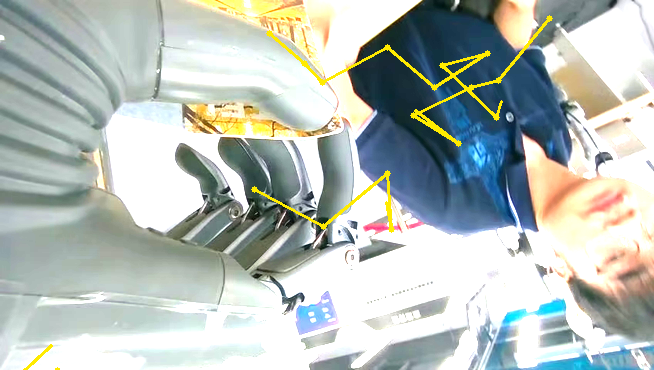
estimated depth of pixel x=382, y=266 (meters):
3.0
